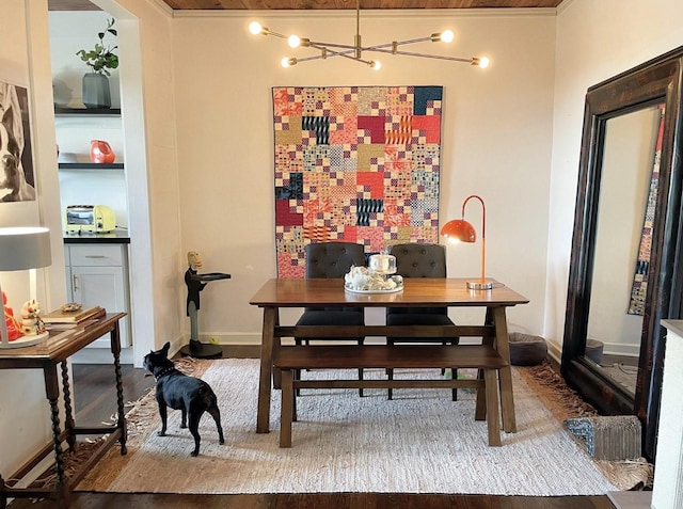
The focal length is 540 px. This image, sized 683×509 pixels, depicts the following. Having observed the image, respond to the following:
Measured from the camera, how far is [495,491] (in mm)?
2371

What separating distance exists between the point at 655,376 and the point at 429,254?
5.21ft

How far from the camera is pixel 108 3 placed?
3338mm

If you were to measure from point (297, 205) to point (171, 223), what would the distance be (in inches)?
39.8

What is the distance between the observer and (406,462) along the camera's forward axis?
261 centimetres

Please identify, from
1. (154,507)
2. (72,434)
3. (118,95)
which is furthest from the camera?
(118,95)

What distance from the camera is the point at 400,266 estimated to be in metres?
3.73

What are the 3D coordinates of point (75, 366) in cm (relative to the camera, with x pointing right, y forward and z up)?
(-196, 397, -83)

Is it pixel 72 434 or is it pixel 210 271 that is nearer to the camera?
pixel 72 434

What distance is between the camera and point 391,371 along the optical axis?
10.7ft

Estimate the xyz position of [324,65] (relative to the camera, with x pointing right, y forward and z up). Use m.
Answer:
(-0.13, 4.29, 1.50)

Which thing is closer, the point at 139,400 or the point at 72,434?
the point at 72,434

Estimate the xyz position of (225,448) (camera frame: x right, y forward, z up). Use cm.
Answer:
(-59, 275, -99)

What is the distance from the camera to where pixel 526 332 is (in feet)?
14.8

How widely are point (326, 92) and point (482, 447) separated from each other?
288 cm

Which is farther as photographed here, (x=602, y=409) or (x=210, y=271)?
(x=210, y=271)

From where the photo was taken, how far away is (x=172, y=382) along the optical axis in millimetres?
2699

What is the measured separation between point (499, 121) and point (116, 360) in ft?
10.9

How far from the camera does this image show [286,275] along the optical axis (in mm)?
4504

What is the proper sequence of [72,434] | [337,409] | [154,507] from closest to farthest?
1. [154,507]
2. [72,434]
3. [337,409]

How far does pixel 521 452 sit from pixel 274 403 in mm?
1459

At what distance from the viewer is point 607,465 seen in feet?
8.42

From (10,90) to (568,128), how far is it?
139 inches
